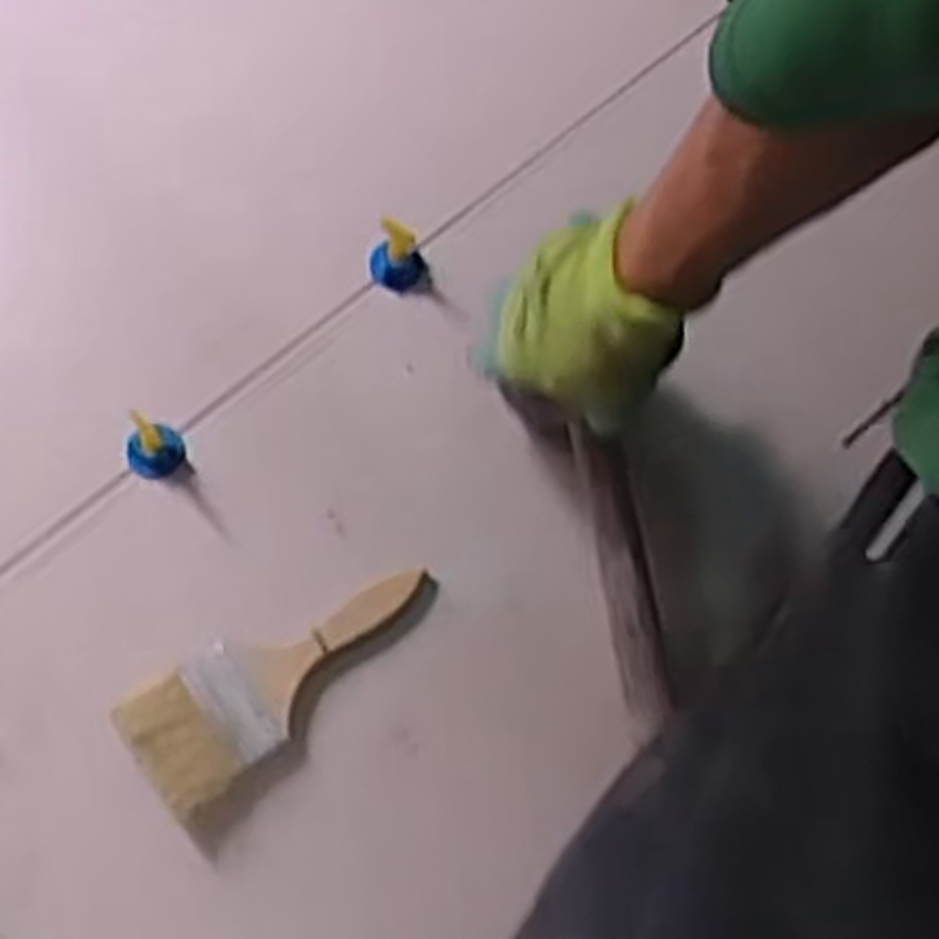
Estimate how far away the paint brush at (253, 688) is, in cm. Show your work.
Edges: (152, 789), (422, 569)
Actual span across the view: about 19.0 cm
Span in the image = sqrt((422 - 152)^2 + (789 - 569)^2) = 348 px
Focal length: about 1430 px
Depth = focal length * actual span / span in the image = 1430 * 19.0 / 348 = 78.1 cm
